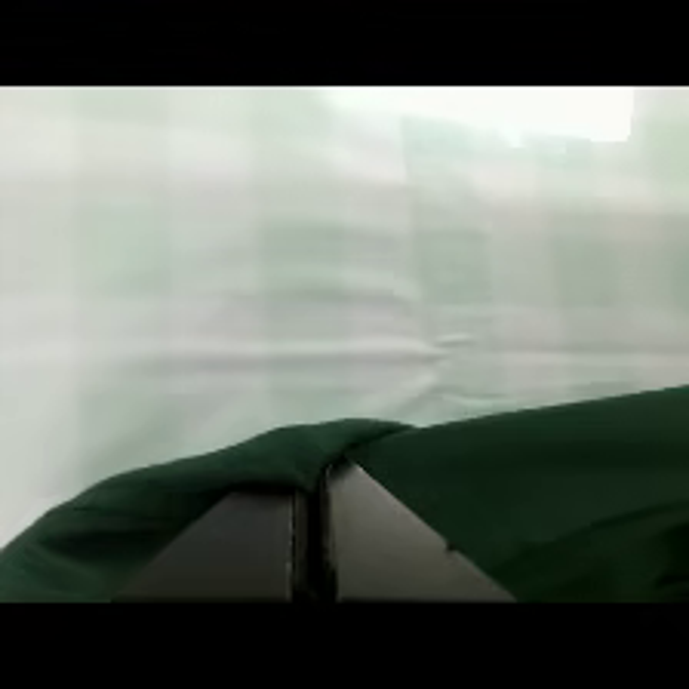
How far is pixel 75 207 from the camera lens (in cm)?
30.4

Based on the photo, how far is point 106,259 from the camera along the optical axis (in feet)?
0.992

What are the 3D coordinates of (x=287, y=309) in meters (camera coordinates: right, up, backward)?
(-0.015, 0.021, -0.324)

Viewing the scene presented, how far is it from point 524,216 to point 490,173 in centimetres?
2.8

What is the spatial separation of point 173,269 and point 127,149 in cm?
5.7

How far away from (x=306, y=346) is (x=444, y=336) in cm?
6.9

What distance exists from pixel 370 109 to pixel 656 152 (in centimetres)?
17.7

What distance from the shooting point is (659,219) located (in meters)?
0.410

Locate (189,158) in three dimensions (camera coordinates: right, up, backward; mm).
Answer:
(-58, 87, -326)

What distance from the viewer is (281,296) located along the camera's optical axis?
324 mm

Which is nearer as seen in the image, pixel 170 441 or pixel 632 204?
pixel 170 441

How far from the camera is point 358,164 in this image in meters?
0.354

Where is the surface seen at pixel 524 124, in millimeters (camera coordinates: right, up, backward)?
(108, 124, -394)

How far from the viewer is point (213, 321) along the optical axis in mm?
311

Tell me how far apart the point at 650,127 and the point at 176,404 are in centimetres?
31.6

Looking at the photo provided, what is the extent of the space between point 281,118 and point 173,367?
13.1 cm

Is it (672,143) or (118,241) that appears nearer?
(118,241)

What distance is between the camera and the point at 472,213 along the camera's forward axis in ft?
1.210

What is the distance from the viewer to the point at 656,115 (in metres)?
0.429

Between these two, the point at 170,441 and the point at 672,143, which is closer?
the point at 170,441

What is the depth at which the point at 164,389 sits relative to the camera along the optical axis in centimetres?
29.8
